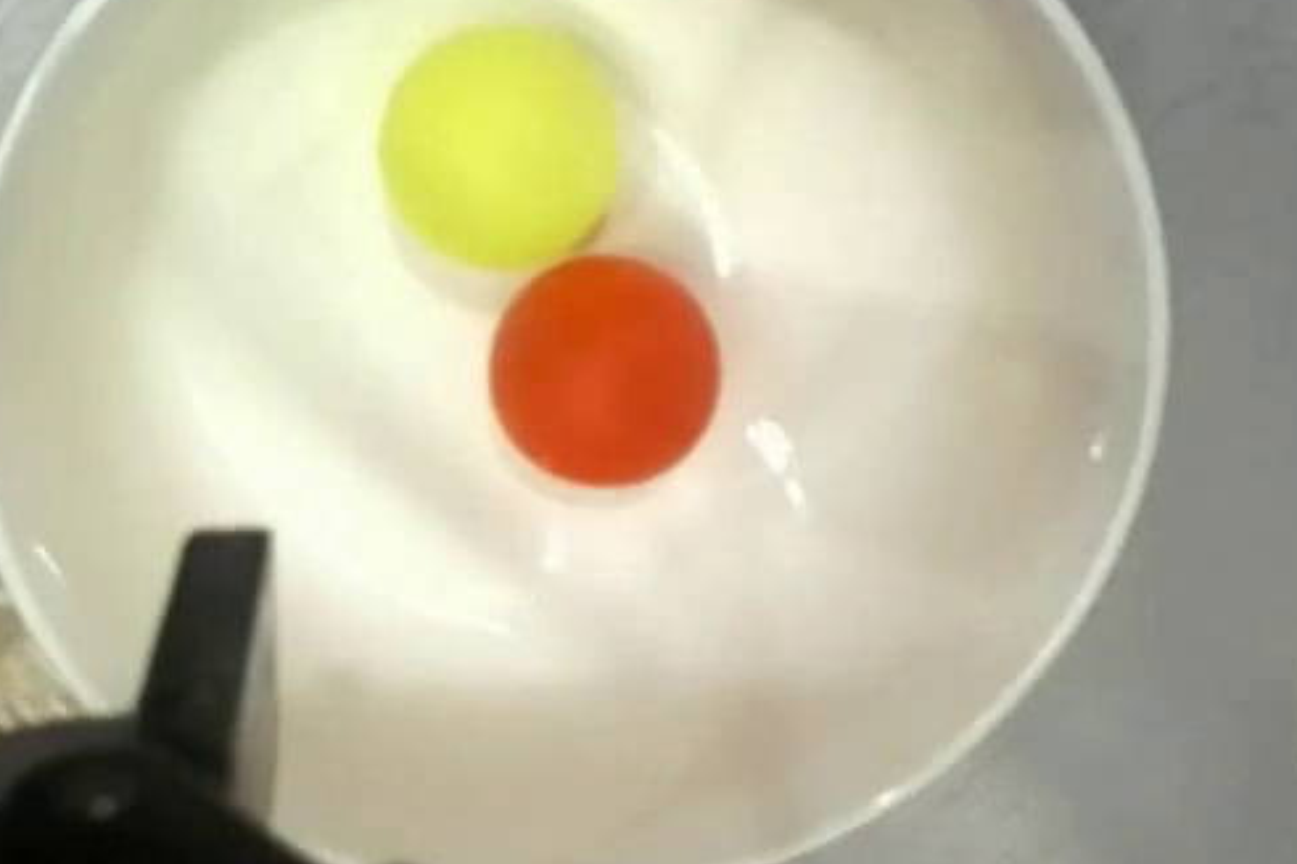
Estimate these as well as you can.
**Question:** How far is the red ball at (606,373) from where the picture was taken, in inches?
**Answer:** 12.5 inches

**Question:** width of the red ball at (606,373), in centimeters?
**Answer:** 3.8 centimeters

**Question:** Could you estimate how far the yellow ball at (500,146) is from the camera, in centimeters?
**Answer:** 30.5 centimeters

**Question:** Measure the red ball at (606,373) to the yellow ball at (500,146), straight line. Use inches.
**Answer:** 1.7 inches

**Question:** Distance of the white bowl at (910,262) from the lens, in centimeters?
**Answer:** 32.2 centimeters

